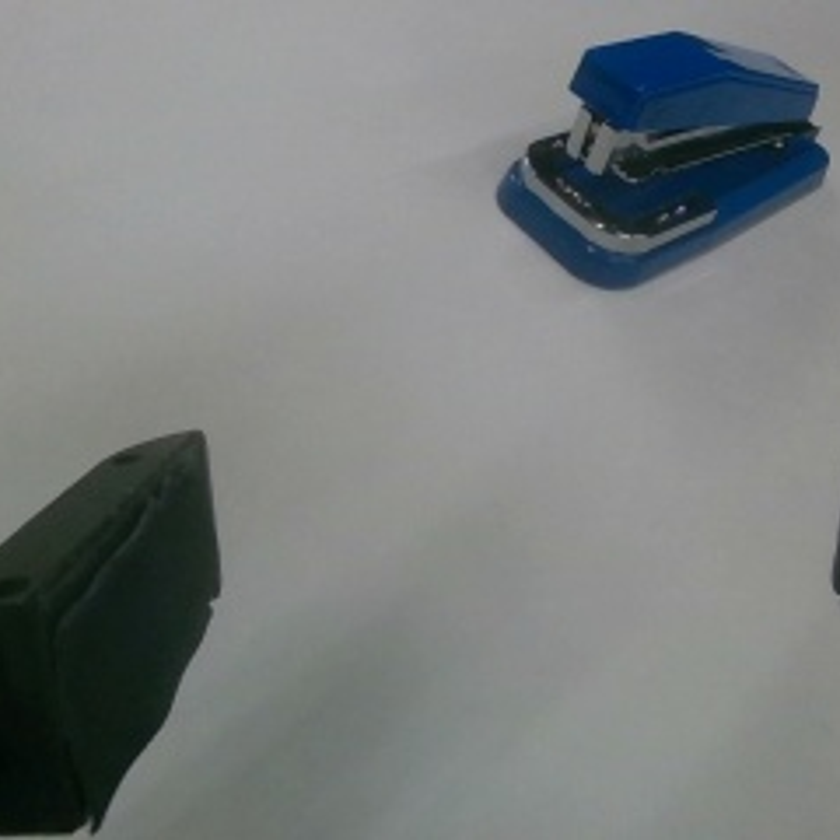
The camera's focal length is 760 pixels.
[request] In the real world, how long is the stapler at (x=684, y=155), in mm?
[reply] 103 mm
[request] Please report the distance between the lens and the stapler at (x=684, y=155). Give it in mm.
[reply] 239 mm
